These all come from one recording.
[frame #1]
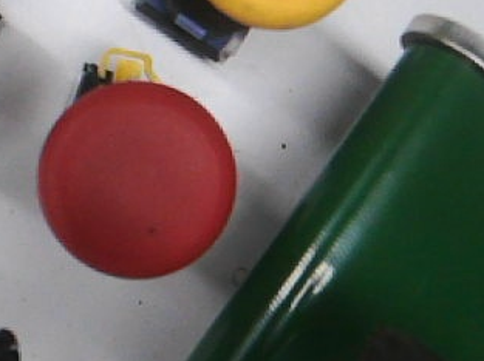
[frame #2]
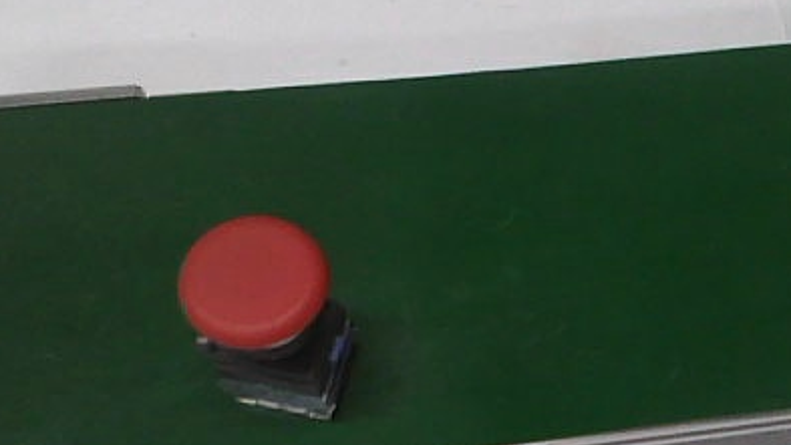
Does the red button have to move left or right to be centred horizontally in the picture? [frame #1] Right
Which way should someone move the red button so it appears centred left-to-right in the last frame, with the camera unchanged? Right
